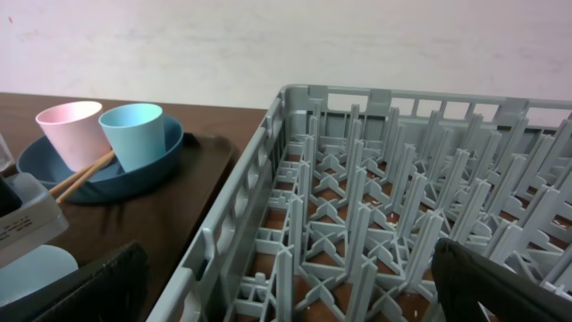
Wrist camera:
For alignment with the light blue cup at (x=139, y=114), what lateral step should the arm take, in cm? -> That's 19.8cm left.
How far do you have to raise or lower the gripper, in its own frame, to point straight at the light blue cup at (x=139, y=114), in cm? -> For the arm to point straight at the light blue cup at (x=139, y=114), its up/down shift in the end effector's frame is 3.7cm down.
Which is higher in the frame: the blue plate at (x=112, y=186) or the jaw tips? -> The blue plate at (x=112, y=186) is higher in the frame.
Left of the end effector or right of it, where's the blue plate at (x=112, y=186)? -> It's left for the blue plate at (x=112, y=186).
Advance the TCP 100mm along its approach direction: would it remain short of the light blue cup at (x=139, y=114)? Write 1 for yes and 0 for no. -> 1
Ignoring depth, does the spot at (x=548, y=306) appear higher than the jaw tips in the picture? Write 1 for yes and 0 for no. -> 0.
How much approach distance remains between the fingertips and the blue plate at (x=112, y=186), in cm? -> It's 22.0cm.
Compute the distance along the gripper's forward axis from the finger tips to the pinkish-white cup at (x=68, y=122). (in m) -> 0.265m from the fingertips.
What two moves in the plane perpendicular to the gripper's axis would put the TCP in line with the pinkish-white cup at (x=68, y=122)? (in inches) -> It's 10.4in left and 1.3in down in the gripper's frame.
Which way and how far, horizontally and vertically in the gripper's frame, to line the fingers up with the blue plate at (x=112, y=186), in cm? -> To line the gripper up with the blue plate at (x=112, y=186) in its own frame, it should move 20.1cm left and 9.7cm down.
